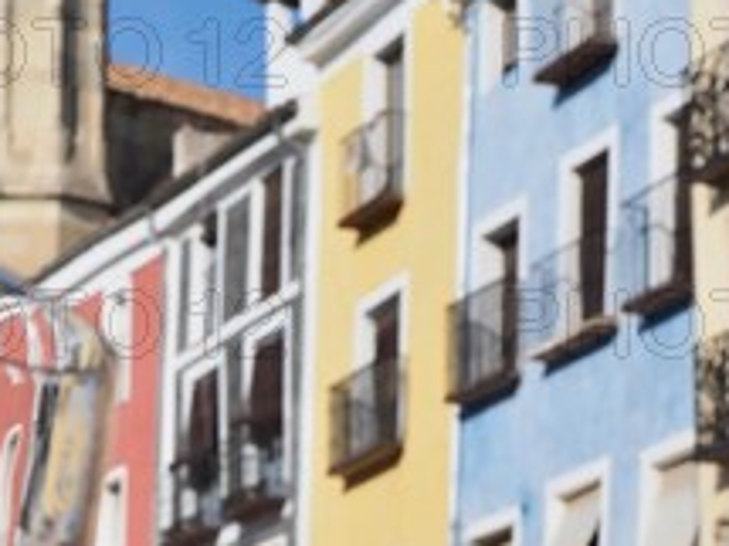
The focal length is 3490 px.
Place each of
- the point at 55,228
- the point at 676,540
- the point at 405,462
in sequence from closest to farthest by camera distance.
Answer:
the point at 676,540 → the point at 405,462 → the point at 55,228

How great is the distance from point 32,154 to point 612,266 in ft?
66.7

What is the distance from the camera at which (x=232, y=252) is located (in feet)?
122

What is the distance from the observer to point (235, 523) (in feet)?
116

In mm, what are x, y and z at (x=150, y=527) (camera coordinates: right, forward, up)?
(-2330, 38034, -2778)

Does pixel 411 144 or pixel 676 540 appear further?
pixel 411 144

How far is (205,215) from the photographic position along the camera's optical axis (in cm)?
3821

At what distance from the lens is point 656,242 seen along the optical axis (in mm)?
26554

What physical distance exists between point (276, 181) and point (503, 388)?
710 cm

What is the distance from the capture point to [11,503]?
2.09 meters

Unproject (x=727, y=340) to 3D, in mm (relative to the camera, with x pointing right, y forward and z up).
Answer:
(2551, 24775, -481)

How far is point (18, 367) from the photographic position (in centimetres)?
216

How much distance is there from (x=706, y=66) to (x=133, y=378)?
15.1m

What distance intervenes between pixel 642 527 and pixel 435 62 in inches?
281

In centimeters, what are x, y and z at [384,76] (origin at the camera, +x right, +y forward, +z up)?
(19, 3358, 188)

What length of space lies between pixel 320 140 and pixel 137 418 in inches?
222

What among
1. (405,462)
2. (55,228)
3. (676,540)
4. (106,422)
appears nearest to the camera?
(106,422)

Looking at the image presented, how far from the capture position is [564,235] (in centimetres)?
2861

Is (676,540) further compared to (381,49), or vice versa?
(381,49)

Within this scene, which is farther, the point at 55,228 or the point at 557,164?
the point at 55,228

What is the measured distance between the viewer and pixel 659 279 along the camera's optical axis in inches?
1039

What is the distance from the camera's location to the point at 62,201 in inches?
1824

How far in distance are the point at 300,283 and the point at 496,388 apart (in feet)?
18.2
